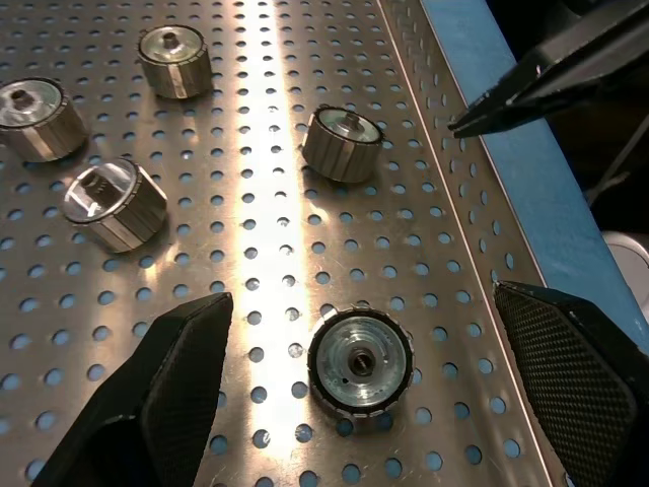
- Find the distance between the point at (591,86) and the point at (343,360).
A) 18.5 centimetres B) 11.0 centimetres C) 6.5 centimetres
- B
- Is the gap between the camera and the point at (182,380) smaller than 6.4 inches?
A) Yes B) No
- A
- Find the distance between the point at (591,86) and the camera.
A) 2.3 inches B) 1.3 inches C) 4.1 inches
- C
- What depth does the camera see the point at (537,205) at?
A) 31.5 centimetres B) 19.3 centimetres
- B
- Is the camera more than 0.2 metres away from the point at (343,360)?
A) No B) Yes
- A
